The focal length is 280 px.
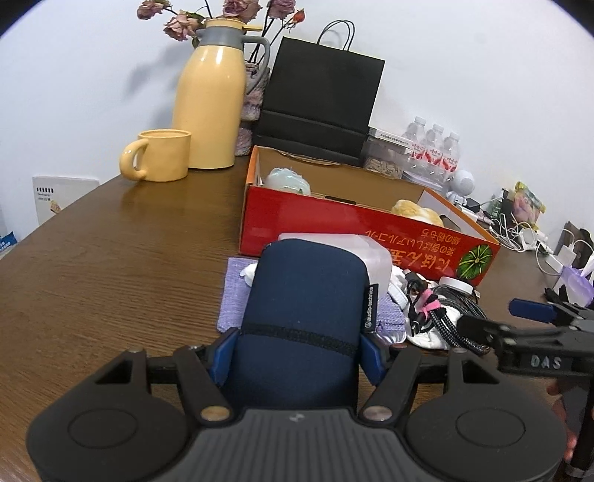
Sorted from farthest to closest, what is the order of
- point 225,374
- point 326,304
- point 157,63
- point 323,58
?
point 157,63
point 323,58
point 326,304
point 225,374

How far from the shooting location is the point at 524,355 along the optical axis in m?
0.117

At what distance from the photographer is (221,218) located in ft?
1.070

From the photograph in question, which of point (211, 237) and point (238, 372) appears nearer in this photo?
point (238, 372)

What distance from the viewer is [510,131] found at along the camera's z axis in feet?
2.093

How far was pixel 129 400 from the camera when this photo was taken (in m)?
0.057

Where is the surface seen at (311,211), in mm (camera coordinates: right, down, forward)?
(13, -50, 244)

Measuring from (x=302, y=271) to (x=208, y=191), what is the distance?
310 mm

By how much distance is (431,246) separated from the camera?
281 mm

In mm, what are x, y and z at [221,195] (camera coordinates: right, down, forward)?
(-114, -109, 393)

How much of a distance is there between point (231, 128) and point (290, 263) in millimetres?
442

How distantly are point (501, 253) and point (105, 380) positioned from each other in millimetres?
710

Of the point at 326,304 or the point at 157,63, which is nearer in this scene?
the point at 326,304

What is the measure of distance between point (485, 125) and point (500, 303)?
67.9cm

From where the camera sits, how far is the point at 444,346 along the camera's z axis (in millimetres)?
205

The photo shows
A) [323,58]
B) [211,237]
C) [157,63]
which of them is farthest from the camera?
[157,63]

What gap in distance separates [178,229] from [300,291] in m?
0.205

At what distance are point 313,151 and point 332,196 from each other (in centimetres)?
20.9

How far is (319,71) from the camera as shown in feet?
1.707

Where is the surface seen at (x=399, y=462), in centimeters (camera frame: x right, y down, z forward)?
(2.1, 3.9, 4.3)

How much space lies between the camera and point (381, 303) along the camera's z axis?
22.1cm

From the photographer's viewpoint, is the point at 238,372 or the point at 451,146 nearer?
the point at 238,372

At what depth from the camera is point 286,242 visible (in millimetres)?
160
